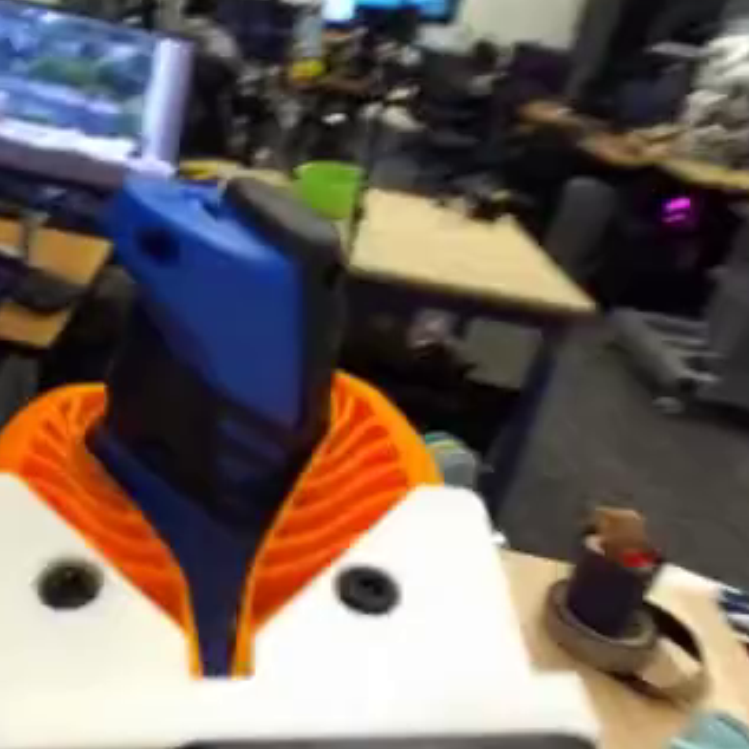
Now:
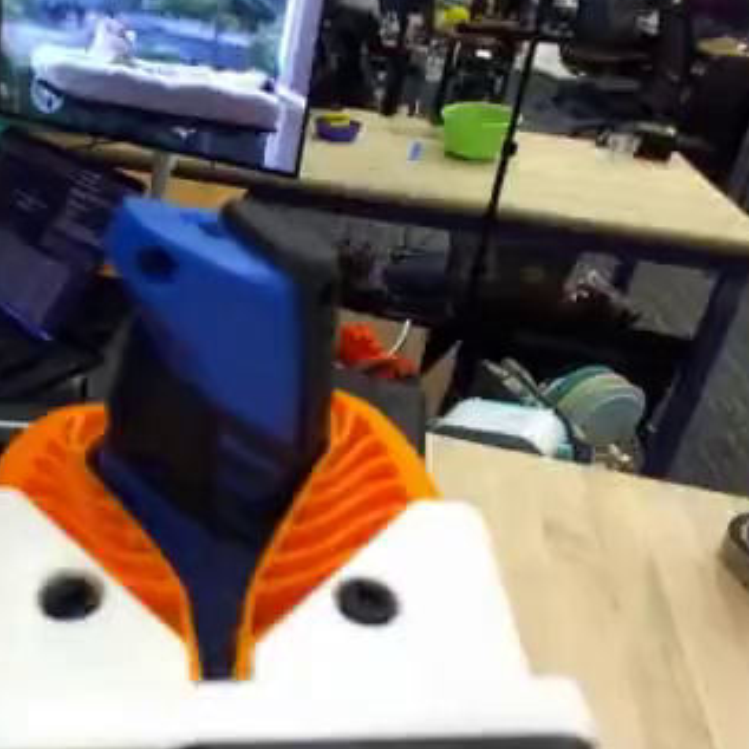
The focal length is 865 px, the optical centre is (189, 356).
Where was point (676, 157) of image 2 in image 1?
[504, 218]
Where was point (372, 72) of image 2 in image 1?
[231, 118]
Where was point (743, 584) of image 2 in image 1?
[557, 644]
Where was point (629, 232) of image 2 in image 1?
[464, 289]
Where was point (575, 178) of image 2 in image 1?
[417, 238]
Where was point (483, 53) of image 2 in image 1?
[334, 116]
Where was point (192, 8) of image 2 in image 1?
[62, 75]
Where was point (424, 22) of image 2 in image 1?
[280, 73]
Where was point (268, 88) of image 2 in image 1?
[136, 155]
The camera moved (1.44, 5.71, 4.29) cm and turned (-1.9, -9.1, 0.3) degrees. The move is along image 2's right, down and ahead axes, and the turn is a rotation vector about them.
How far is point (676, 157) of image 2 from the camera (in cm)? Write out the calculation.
Same point in image 1: (504, 218)
Lens distortion: small
With the camera's turn undone = (504, 218) rotated by (1.9, 9.1, -0.3) degrees = (672, 175)
Parallax in y = 175 - 157 = 18 px
Pixels from centre = 175 - 356 = -181 px
Depth = (focal length * move down - pixels from centre * move ahead) / parallax = (865 * 5.71 - (-181) * 4.29) / 18 = (4939.15 - (-776.49)) / 18 = 5715.64 / 18 = 317.5 cm
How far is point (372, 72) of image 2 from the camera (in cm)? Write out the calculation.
Same point in image 1: (231, 118)
Lens distortion: small
With the camera's turn undone = (231, 118) rotated by (1.9, 9.1, -0.3) degrees = (371, 81)
Parallax in y = 81 - 72 = 9 px, too small to triangulate
Depth by eye ≈ 511.9 cm
